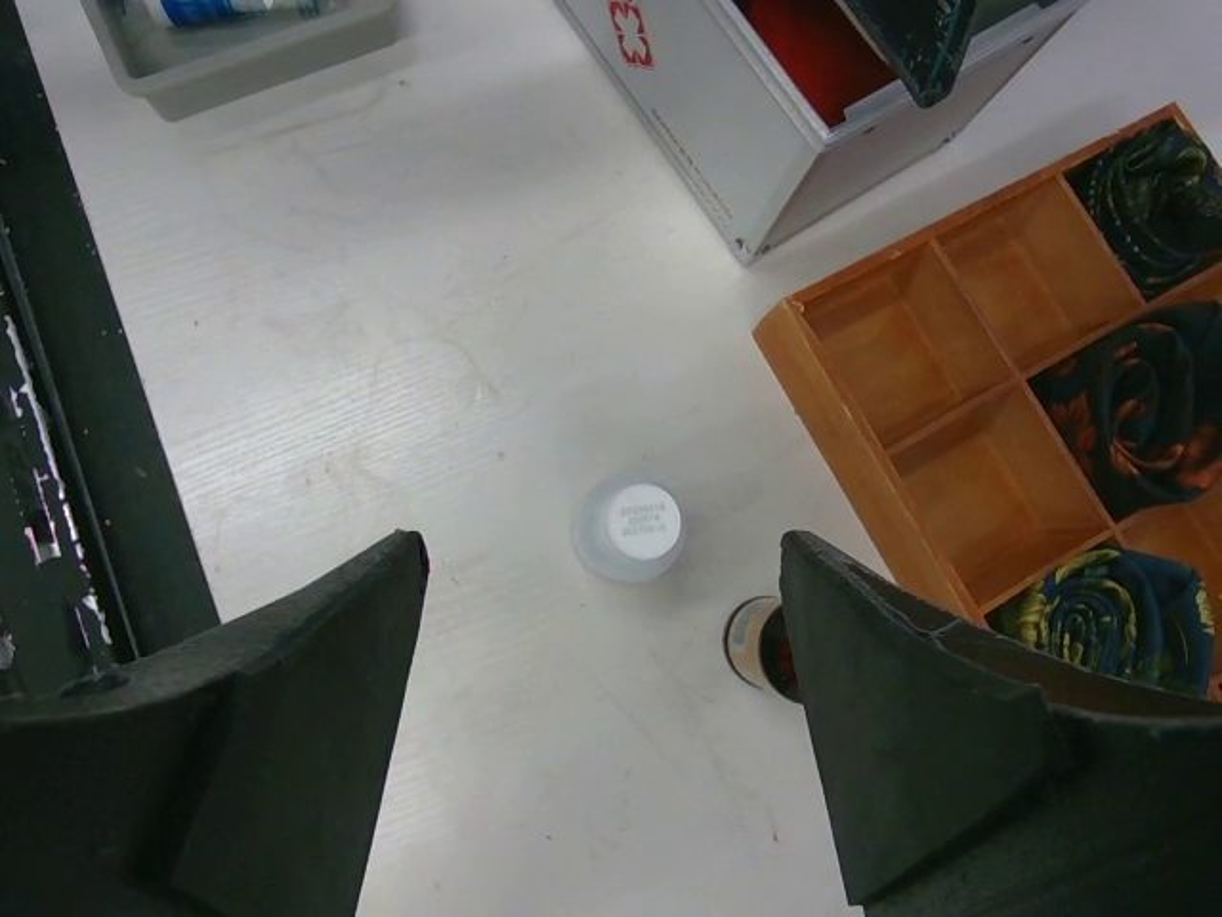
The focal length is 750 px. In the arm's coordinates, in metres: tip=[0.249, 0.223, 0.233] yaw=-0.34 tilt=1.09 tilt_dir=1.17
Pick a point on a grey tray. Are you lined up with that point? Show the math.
Grey tray: at (188, 71)
Where the gripper would land if lowered vertically: (551, 584)
Error right in the image ≈ -0.180 m
Error up in the image ≈ 0.243 m
Image right, in the arm's axes = (cos(yaw), sin(yaw)) = (cos(-0.34), sin(-0.34)) = (0.943, -0.333)
Image up, in the arm's axes = (-sin(yaw), cos(yaw)) = (0.333, 0.943)
Move = error right · image right + error up · image up = -0.180 · (0.943, -0.333) + 0.243 · (0.333, 0.943) = (-0.089, 0.289) m
Goal = tip + move = (0.249, 0.223) + (-0.089, 0.289) = (0.160, 0.512) m
Distance to move = √((-0.089)² + 0.289²) = 0.302 m
Lined up (within 0.02 m)? 0.302 ≥ 0.02, so no
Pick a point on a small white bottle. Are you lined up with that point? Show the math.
Small white bottle: at (631, 533)
Where the gripper would land if lowered vertically: (551, 584)
Error right in the image ≈ 0.025 m
Error up in the image ≈ 0.014 m
Image right, in the arm's axes = (cos(yaw), sin(yaw)) = (cos(-0.34), sin(-0.34)) = (0.943, -0.333)
Image up, in the arm's axes = (-sin(yaw), cos(yaw)) = (0.333, 0.943)
Move = error right · image right + error up · image up = 0.025 · (0.943, -0.333) + 0.014 · (0.333, 0.943) = (0.028, 0.005) m
Goal = tip + move = (0.249, 0.223) + (0.028, 0.005) = (0.277, 0.228) m
Distance to move = √(0.028² + 0.005²) = 0.028 m
Lined up (within 0.02 m)? 0.028 ≥ 0.02, so no
